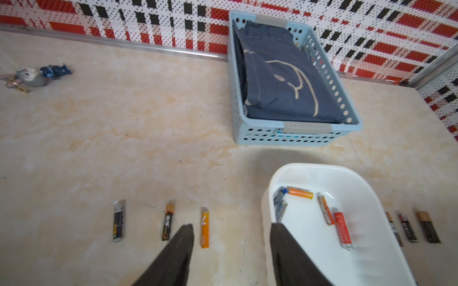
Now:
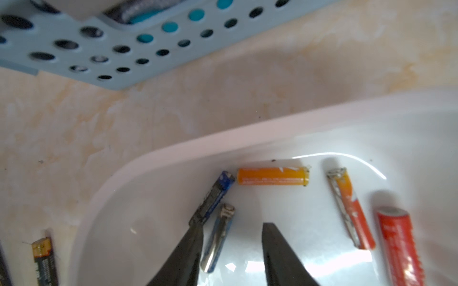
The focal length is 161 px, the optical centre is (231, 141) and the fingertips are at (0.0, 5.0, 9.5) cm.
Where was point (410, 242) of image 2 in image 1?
[344, 220]
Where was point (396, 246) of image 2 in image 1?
[340, 222]
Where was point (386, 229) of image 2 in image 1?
[337, 217]
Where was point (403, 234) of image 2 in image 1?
[342, 218]
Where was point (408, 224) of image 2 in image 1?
[342, 216]
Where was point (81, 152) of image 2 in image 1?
[209, 163]
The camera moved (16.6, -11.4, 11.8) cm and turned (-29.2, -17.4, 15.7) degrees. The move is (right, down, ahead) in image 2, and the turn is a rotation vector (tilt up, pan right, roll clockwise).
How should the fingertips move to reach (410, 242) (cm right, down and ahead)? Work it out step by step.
Match in image 1: (344, 220)
Lens distortion: small
With the camera's turn undone = (344, 220) rotated by (29.2, 17.4, -15.7) degrees = (437, 95)
Disparity in y = 95 - 242 = -147 px
Pixels from centre = 95 - 141 = -46 px
Depth = (focal length * move down - pixels from centre * move ahead) / disparity = (161 * (-11.4) - (-46) * 11.8) / (-147) = (-1835.4 - (-542.8)) / (-147) = -1292.6 / (-147) = 8.8 cm
Right of the camera ~ 9.8 cm
Down from the camera ~ 5.2 cm
Offset = (right, down, depth) - fingertips = (9.8, 5.2, 8.8) - (0.0, 5.0, 9.5) = (9.8, 0.2, -0.7) cm
If I closed now, would that point be between the fingertips? no
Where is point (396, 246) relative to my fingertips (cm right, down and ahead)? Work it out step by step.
Match in image 1: (340, 222)
Lens distortion: small
With the camera's turn undone = (340, 222) rotated by (29.2, 17.4, -15.7) degrees = (430, 98)
Disparity in y = 98 - 246 = -148 px
Pixels from centre = 98 - 141 = -43 px
Depth = (focal length * move down - pixels from centre * move ahead) / disparity = (161 * (-11.4) - (-43) * 11.8) / (-148) = (-1835.4 - (-507.4)) / (-148) = -1328 / (-148) = 9.0 cm
Right of the camera ~ 9.2 cm
Down from the camera ~ 5.5 cm
Offset = (right, down, depth) - fingertips = (9.2, 5.5, 9.0) - (0.0, 5.0, 9.5) = (9.2, 0.5, -0.5) cm
If I closed now, would that point be between the fingertips? no
